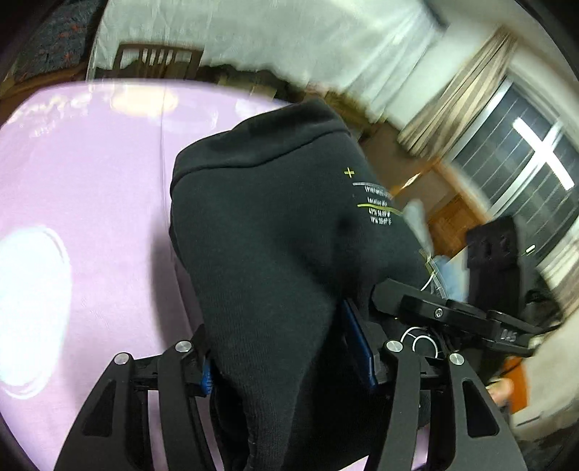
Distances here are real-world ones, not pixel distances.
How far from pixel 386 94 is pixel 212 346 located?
1.74 m

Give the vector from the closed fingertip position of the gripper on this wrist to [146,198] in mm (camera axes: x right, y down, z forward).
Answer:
(-156, -86, 70)

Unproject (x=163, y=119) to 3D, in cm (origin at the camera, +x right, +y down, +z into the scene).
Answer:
(-22.6, -22.5, 30.3)

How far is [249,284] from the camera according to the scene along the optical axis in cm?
8.7

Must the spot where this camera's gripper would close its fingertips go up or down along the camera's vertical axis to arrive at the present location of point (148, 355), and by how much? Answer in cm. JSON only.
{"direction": "down", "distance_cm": 4.3}

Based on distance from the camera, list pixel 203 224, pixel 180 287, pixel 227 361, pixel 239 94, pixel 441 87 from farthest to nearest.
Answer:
pixel 441 87 → pixel 239 94 → pixel 180 287 → pixel 203 224 → pixel 227 361

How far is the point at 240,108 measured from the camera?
46.9 centimetres

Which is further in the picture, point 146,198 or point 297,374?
point 146,198

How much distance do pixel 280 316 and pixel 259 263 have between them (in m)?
0.02

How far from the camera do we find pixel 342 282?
0.11m

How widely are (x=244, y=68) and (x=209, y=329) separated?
3.967 ft

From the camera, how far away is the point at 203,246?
9.1cm

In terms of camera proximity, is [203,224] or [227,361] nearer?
[227,361]

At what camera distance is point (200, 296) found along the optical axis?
0.272 ft

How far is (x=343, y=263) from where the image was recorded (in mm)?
108

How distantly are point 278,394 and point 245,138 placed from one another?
0.456 feet

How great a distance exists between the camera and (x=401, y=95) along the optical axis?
4.054 ft

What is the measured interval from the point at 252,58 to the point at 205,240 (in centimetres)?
117.6

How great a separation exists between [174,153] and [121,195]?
11.3 cm

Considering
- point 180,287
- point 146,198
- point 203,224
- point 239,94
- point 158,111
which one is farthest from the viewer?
point 239,94

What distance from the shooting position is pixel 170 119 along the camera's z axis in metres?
0.31

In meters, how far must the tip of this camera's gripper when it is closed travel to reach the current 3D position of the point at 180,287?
0.10

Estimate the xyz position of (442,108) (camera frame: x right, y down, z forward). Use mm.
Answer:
(982, -890, 987)

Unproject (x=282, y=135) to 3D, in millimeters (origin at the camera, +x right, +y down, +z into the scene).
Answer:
(-5, -71, 130)

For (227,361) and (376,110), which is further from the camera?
(376,110)

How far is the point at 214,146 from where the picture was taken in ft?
0.41

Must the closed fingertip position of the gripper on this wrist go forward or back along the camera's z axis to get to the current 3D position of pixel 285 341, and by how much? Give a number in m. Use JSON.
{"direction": "back", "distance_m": 0.047}
